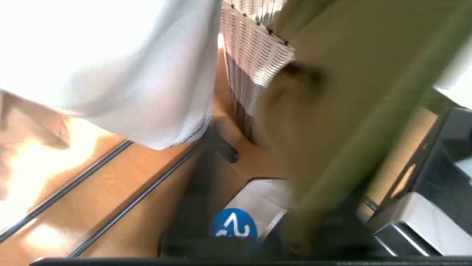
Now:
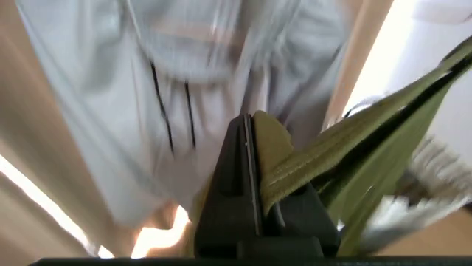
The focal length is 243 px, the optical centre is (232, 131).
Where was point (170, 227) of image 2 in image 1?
[69, 144]
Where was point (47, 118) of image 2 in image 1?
out of view
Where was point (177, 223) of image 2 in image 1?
[77, 137]
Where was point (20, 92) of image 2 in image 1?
out of view
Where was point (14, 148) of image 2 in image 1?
out of view
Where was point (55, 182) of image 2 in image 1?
out of view
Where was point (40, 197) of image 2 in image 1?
out of view
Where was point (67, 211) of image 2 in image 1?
out of view
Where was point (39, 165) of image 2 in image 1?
out of view
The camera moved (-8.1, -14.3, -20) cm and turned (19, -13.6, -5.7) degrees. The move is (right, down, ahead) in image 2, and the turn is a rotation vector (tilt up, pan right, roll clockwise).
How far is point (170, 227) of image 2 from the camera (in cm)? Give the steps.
In image 1: (69, 144)
Lens distortion: small
Corrected for the turn = (69, 144) rotated by (-19, 13.6, 5.7) degrees = (131, 210)
Disparity in x = 131 − 170 = -39 px
Pixels from centre = 131 − 232 = -101 px
Depth = (focal length × move right − pixels from centre × move ahead) ÷ disparity = (243 × (-8.1) − (-101) × (-20)) ÷ (-39) = (-1968.3 − 2020) ÷ (-39) = -3988.3 ÷ (-39) = 102.3 cm
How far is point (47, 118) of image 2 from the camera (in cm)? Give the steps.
In image 1: out of view, so can't triangulate
Depth by eye ≈ 48.5 cm
